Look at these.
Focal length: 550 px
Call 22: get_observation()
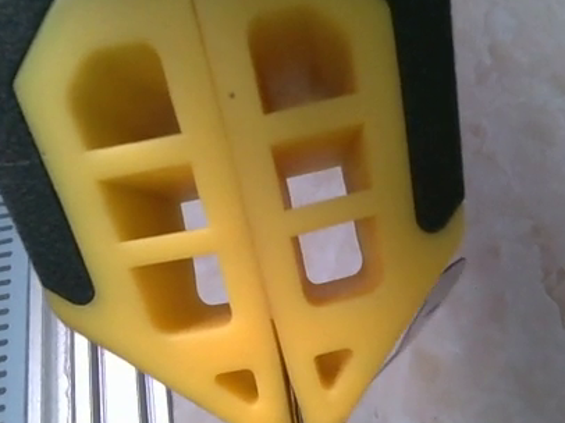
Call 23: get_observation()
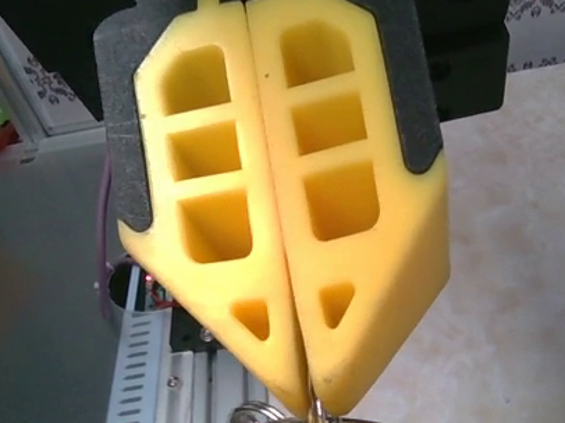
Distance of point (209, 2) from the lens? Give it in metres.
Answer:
Roughly 0.09 metres.
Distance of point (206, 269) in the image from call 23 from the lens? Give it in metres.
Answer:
0.08 metres from the camera.
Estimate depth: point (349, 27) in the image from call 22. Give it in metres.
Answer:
Around 0.06 metres.
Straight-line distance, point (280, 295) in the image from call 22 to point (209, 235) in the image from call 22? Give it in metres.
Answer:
Estimated: 0.01 metres.
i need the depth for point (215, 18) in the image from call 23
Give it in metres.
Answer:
Estimated at 0.09 metres.
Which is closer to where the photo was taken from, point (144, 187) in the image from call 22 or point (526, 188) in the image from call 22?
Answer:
Going with point (144, 187) in the image from call 22.
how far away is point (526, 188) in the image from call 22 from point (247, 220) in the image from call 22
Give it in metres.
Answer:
Close to 0.40 metres.
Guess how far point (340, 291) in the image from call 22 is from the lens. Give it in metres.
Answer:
That's 0.07 metres.
